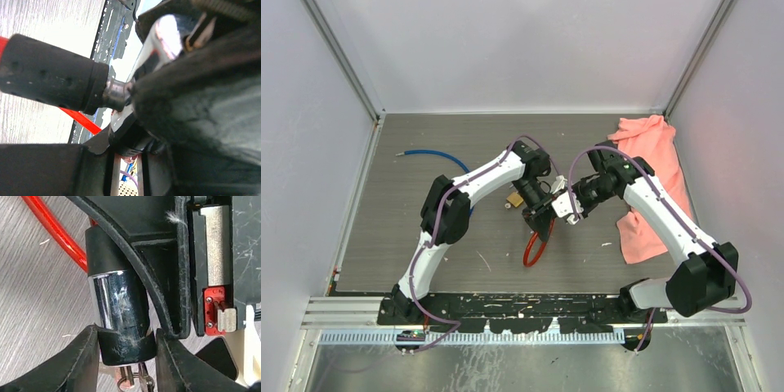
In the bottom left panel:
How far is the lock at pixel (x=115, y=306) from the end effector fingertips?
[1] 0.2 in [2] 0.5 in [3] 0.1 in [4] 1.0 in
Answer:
4
